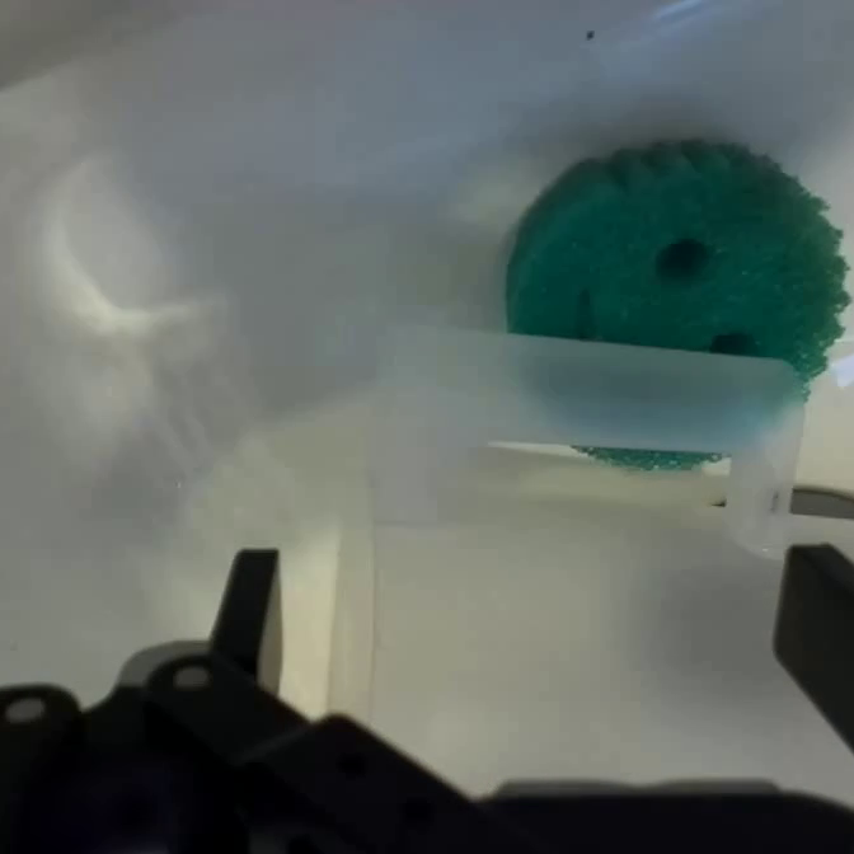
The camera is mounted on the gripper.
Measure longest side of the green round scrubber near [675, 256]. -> Approx. 93 millimeters.
